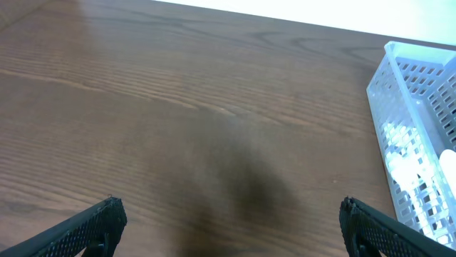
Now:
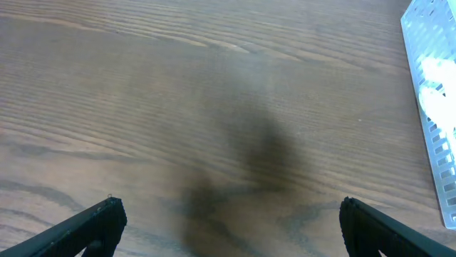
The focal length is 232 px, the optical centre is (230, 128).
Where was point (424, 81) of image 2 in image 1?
[388, 146]
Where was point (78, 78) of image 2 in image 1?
[75, 135]
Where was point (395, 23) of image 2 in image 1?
[362, 92]
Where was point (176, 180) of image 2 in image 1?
[162, 241]
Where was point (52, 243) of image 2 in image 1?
on the gripper
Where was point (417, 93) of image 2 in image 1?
[384, 157]
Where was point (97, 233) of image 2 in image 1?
on the gripper
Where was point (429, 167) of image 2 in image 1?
hidden
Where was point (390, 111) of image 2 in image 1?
[361, 173]
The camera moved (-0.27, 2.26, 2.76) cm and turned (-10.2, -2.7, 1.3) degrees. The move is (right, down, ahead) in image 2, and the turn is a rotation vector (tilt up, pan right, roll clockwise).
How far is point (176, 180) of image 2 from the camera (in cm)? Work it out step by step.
Same point in image 1: (162, 241)
Lens distortion: small
With the camera's turn undone = (162, 241) rotated by (10.2, 2.7, -1.3) degrees = (180, 194)
Shift in y = 194 - 180 = 14 px
Pixels from centre = 194 - 128 = 66 px
Depth = (focal length * move down - pixels from centre * move ahead) / shift = (232 * 2.26 - 66 * 2.76) / 14 = (524.32 - 182.16) / 14 = 342.16 / 14 = 24.4 cm
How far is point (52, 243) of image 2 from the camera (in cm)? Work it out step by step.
Same point in image 1: it moves with the camera, so can't triangulate
Depth ~ 6.0 cm
